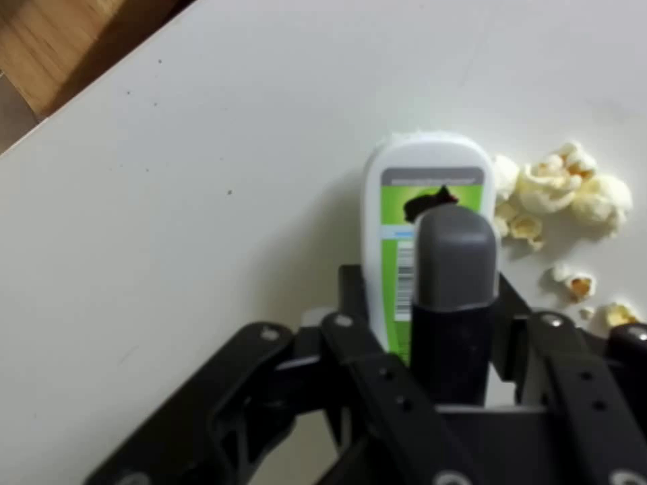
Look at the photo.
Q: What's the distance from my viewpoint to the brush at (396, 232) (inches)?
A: Roughly 6.1 inches.
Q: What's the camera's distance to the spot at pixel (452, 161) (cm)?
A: Roughly 14.9 centimeters.
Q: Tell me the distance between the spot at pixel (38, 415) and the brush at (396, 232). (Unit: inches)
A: Roughly 9.6 inches.
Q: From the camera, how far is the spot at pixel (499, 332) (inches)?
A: Roughly 5.5 inches.
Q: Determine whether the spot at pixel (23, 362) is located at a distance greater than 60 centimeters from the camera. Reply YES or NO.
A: NO.
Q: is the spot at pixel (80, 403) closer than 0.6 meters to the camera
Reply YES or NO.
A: YES.
